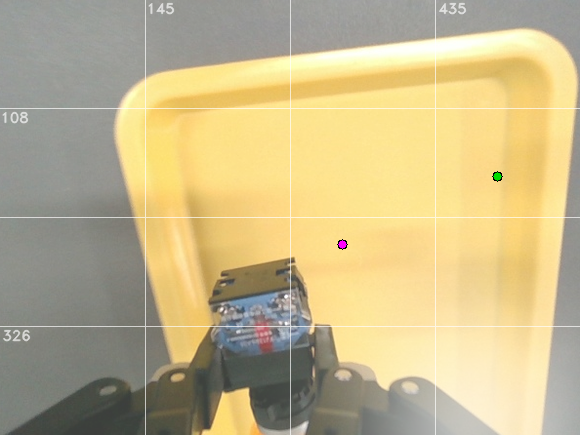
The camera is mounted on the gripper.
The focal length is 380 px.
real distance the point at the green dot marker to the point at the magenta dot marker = 11 cm
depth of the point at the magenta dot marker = 27 cm
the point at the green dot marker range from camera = 26 cm
